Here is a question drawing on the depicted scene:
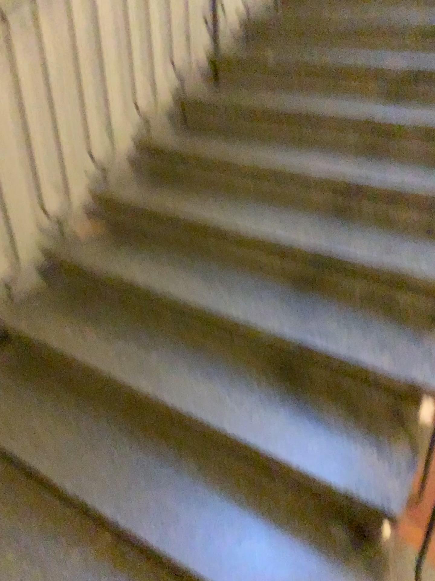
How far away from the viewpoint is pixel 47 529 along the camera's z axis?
4.80 feet

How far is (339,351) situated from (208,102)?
168 cm

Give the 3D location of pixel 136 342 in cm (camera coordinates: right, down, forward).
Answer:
(-29, 21, 172)

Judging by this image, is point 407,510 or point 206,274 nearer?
point 407,510

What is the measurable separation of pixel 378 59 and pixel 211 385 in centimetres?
170

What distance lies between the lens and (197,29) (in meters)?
2.75

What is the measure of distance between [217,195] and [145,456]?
1.10m

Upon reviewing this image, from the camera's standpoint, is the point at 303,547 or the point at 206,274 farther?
the point at 206,274

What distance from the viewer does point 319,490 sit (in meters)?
1.32

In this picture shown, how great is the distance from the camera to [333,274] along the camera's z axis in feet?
5.61

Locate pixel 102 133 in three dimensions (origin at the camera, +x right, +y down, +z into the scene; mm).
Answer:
(-577, -755, 2443)

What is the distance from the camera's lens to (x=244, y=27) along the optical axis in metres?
2.83

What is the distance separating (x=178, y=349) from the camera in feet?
5.52

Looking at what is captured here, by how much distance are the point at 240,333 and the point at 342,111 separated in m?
1.10

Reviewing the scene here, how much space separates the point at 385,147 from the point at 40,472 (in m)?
1.68

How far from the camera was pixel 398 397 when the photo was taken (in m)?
1.40

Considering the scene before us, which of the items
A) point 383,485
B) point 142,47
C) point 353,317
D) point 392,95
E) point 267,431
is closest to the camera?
point 383,485

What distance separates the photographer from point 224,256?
1.90 m

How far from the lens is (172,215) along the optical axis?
2.02m

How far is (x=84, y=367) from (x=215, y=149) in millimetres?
1118

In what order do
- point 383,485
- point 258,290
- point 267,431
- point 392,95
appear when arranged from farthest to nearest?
point 392,95, point 258,290, point 267,431, point 383,485

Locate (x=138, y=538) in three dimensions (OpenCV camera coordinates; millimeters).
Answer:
(-209, 676, 1295)
